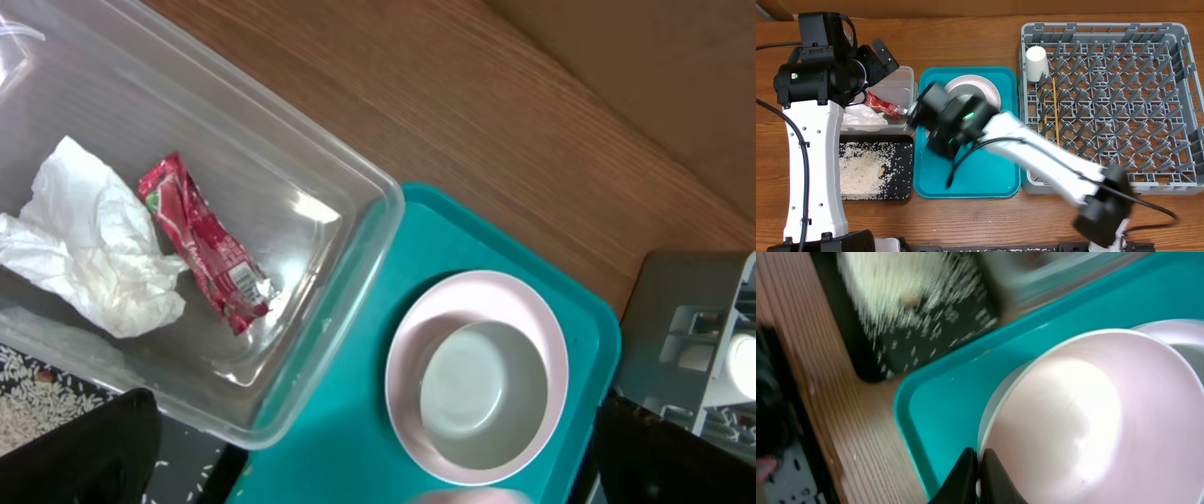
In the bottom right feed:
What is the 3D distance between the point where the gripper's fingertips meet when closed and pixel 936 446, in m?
0.200

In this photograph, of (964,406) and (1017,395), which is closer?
(1017,395)

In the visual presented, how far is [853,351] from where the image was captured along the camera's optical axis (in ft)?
0.969

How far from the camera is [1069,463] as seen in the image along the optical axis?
5.37 inches

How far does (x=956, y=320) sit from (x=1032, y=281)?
12.9cm

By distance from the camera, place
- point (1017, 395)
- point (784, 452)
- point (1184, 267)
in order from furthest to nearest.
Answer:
1. point (784, 452)
2. point (1184, 267)
3. point (1017, 395)

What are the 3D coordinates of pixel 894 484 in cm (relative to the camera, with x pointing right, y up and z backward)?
(-10.7, -13.7, -28.8)

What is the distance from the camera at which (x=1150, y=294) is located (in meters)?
0.257

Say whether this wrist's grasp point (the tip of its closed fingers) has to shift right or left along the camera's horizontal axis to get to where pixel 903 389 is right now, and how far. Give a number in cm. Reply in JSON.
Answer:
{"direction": "left", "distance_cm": 9.1}

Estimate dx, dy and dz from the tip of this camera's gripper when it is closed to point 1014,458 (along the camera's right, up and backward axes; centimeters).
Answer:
(2.1, -1.2, -3.5)

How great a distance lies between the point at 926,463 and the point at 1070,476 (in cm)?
19.3

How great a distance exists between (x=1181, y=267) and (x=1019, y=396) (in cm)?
27.7

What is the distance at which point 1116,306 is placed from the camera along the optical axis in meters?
0.262

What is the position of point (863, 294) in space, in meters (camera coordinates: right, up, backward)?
(-0.161, 0.117, -0.317)

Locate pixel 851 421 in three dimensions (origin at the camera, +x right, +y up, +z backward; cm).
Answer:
(-17.1, -5.9, -30.3)

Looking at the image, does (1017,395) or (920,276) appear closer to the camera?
(1017,395)

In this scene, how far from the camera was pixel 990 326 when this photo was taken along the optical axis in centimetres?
28.1

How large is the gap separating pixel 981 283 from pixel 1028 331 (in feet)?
0.285

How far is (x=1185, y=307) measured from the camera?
0.251 metres

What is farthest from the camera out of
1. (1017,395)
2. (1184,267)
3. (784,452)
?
(784,452)

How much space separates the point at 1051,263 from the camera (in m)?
0.176

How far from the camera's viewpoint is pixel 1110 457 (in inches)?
5.36

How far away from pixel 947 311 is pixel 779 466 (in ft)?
0.963

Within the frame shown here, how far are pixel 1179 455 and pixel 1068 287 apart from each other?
212mm

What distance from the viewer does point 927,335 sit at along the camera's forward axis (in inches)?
11.54

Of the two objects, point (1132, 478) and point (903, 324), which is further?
point (903, 324)

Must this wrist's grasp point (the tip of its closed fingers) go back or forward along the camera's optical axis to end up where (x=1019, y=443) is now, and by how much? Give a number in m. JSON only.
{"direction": "forward", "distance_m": 0.035}
